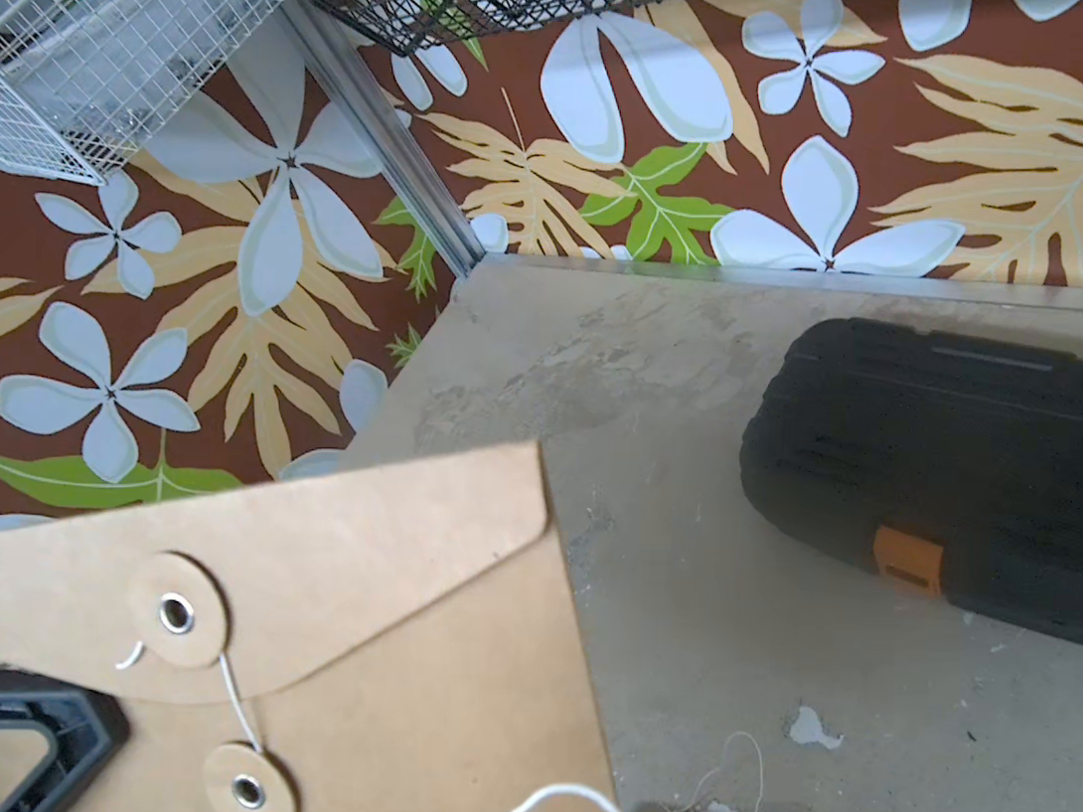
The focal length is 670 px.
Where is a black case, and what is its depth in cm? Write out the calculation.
Location: (1060, 463)
Edge pixels: (950, 601), (1022, 346)
Size in the image = sqrt((1022 - 950)^2 + (601 - 346)^2) = 265 px
Actual size: about 14.7 cm
Depth = focal length * actual size / size in the image = 670 * 14.7 / 265 = 37.2 cm
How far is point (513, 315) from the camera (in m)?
0.747
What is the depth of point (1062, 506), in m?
0.344
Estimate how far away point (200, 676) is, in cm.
13.9
